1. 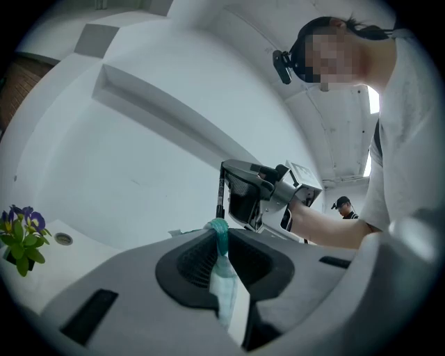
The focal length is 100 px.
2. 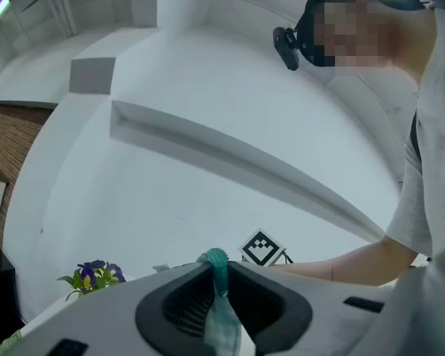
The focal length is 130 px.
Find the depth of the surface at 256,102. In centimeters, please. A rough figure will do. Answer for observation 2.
81 cm
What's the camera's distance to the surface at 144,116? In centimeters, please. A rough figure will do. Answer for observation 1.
47 cm
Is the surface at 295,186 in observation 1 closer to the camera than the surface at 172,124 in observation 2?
yes
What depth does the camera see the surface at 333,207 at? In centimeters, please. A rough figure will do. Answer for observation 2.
93 cm
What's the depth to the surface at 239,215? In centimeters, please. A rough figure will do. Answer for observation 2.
70 cm
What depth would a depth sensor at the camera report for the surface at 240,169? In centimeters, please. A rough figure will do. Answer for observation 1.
19 cm
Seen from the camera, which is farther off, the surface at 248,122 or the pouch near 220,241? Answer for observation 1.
the surface at 248,122
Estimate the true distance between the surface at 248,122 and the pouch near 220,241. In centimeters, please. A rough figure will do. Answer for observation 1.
82 cm
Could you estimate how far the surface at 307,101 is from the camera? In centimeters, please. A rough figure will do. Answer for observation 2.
104 cm
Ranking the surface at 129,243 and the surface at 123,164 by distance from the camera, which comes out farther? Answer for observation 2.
the surface at 123,164
